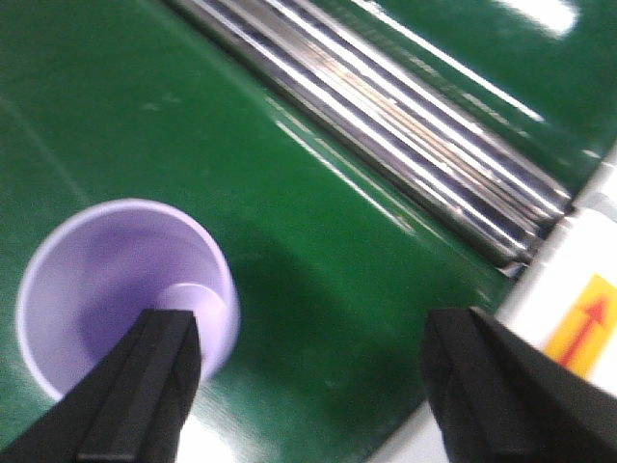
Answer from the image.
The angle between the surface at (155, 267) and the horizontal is 79 deg.
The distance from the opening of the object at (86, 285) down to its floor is 10 cm.
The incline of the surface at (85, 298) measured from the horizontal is 86 deg.
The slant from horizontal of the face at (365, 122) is 2 deg.
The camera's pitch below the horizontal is 74 deg.
